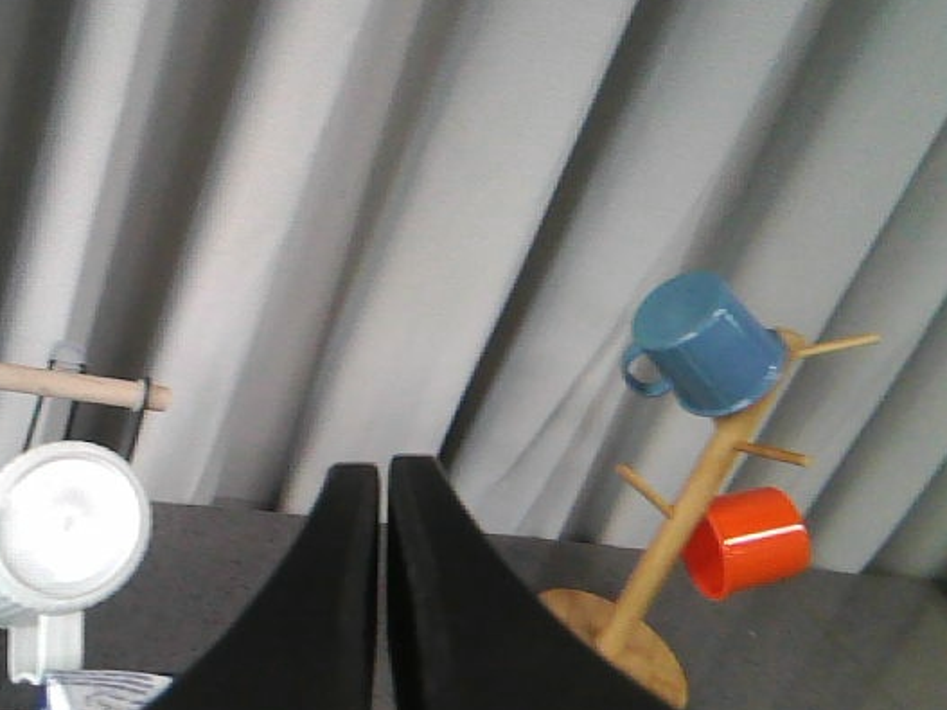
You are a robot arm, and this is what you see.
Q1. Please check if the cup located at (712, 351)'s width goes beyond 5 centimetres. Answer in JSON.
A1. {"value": true}

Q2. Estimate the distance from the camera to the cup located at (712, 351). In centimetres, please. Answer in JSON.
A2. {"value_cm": 53.3}

